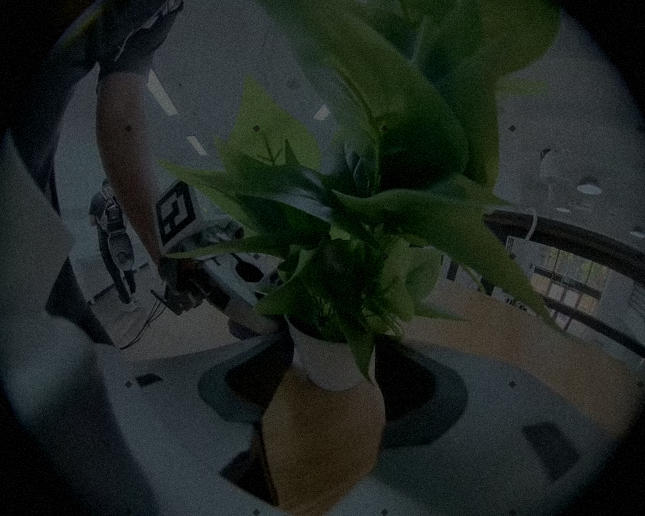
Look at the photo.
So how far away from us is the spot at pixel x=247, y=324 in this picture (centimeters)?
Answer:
14.7 cm
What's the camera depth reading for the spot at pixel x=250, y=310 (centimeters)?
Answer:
14.4 cm
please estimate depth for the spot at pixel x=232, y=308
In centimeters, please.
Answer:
14.1 cm
